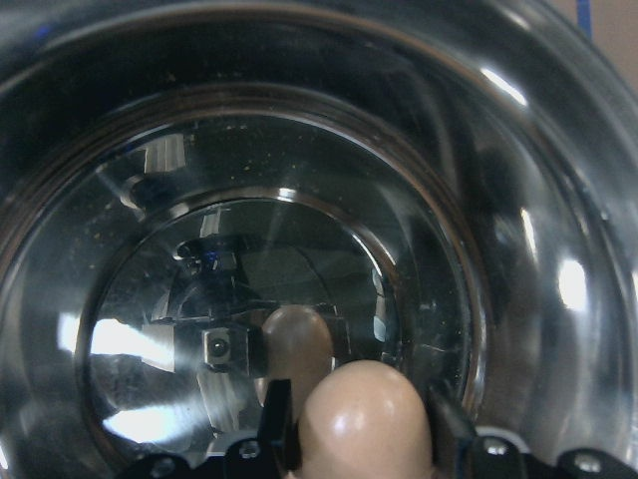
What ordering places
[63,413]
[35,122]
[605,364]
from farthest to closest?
1. [63,413]
2. [605,364]
3. [35,122]

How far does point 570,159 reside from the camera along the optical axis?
0.13 meters

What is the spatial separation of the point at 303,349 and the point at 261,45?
0.380 ft

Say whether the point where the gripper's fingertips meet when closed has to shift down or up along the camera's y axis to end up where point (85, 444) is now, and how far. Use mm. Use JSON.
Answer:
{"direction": "down", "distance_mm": 20}

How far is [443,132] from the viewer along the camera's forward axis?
155mm

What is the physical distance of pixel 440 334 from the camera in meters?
0.20

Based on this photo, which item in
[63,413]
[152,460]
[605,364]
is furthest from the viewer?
[63,413]

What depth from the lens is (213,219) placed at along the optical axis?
0.619 ft

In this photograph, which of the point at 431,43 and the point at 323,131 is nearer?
the point at 431,43

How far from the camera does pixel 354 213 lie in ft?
0.65

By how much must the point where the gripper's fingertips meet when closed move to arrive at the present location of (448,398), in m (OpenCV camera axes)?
(0.026, -0.010, -0.021)

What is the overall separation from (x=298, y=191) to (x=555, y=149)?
0.10 meters

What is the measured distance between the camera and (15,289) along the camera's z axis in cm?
15.8

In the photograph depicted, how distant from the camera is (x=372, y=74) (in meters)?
0.14

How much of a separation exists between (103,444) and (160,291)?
0.06m

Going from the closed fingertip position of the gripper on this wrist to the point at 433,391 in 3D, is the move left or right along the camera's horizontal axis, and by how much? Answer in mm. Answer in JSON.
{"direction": "right", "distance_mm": 23}

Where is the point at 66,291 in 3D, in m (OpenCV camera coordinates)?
(-0.095, 0.020, 0.171)

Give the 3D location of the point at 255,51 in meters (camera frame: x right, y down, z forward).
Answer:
(-0.020, -0.054, 0.134)

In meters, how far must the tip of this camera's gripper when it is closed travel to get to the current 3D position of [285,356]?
0.04

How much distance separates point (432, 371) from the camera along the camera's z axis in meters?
0.20

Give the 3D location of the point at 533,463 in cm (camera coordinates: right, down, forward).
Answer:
(5.2, 5.6, 11.4)

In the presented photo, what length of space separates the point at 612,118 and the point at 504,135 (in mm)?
29

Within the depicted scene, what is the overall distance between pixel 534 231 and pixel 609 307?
1.32 inches

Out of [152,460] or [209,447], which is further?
[209,447]

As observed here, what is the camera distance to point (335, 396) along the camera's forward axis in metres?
0.14

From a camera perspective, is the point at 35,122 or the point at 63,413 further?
the point at 63,413

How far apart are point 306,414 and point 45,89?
4.52 inches
